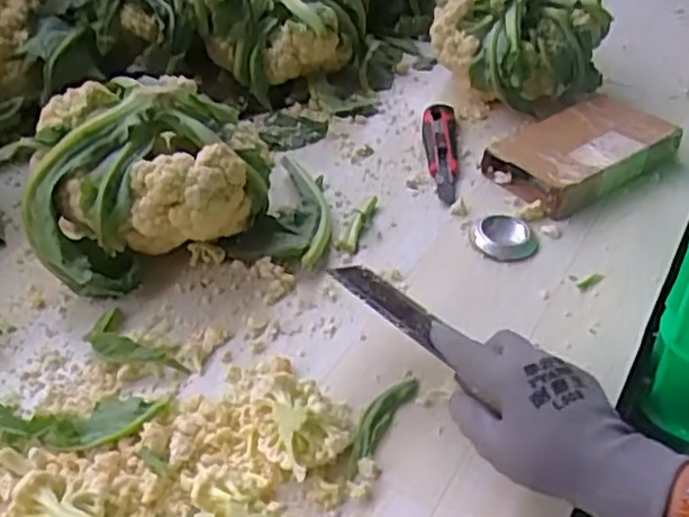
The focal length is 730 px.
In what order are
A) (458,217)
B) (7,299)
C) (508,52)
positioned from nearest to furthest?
(7,299) < (458,217) < (508,52)

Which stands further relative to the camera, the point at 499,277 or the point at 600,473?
the point at 499,277

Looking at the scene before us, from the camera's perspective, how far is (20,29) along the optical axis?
866mm

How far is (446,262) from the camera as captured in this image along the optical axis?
0.684 meters

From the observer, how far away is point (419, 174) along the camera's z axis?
806mm

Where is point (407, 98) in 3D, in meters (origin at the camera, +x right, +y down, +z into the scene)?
(0.084, -0.214, 0.974)

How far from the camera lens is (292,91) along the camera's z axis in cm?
94.6

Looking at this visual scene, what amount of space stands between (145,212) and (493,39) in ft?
1.655

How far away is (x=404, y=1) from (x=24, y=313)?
2.651 feet

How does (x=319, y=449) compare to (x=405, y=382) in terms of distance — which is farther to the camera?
(x=405, y=382)

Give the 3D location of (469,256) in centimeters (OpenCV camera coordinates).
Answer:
(11.9, -0.2, 69.2)

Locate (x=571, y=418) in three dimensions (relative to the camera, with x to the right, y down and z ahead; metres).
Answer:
(0.134, 0.094, 0.426)

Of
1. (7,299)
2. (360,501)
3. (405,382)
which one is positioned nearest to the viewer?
(360,501)

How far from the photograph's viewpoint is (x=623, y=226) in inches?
29.12

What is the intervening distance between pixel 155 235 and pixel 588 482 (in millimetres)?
389

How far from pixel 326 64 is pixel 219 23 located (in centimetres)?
15.0

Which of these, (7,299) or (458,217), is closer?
(7,299)

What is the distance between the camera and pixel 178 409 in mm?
534

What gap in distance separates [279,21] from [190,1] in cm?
10.9

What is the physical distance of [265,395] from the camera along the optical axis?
51.5cm

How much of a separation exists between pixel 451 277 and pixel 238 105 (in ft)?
1.312

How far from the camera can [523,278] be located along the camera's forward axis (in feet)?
2.195

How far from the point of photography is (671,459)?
40.6 centimetres
